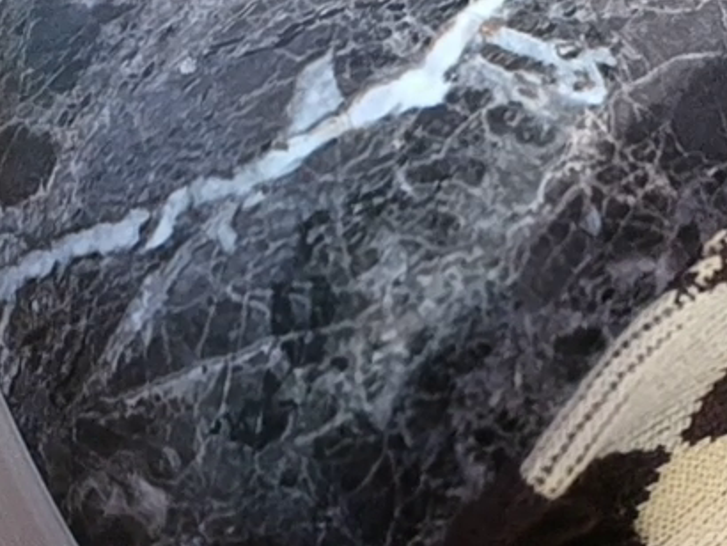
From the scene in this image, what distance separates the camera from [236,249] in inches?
3.85

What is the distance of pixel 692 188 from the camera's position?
0.284 ft

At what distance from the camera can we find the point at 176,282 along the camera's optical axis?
99 mm

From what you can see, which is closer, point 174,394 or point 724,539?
point 724,539

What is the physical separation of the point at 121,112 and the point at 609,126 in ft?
0.27

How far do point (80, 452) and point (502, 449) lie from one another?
76 millimetres

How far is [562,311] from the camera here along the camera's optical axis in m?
0.09

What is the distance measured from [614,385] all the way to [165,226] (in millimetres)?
75

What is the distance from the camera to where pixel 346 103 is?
0.313 ft

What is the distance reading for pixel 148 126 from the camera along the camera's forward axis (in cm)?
10.1

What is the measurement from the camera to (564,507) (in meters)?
0.08

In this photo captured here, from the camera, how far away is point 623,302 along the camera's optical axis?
88 mm

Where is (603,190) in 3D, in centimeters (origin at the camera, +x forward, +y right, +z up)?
(8.9, 3.7, 1.3)

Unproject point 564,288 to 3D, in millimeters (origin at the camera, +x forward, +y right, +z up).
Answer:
(89, 31, -2)

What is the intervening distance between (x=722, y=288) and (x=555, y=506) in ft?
0.13

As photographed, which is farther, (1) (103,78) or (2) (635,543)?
(1) (103,78)

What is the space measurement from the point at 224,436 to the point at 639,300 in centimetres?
7.1

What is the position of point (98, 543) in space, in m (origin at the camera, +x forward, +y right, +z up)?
(0.101, -0.052, -0.050)

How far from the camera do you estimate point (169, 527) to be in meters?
0.10

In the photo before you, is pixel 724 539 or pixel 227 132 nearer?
pixel 724 539

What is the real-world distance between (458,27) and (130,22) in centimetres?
6.0
